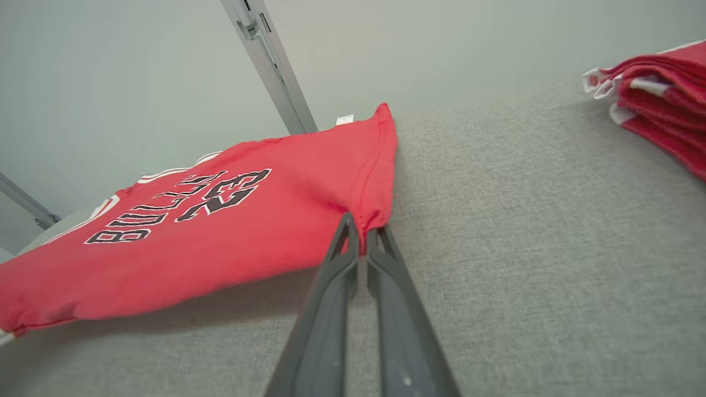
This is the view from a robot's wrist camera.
| camera-to-spot at <518, 21> distance | 498 mm. |
| viewer distance to the spot at <510, 175> | 190 mm. |
| estimated depth of the spot at <123, 156> | 750 mm. |
| the spot at <149, 45> observed depth | 560 mm. |
| d(the spot at <293, 36>, the spot at <510, 175>) | 517 mm. |
| range the spot at <149, 45> to the spot at <123, 156> | 354 mm. |
| the spot at <144, 322> depth from viewpoint | 190 mm. |
| the spot at <425, 95> range from camera | 597 mm. |
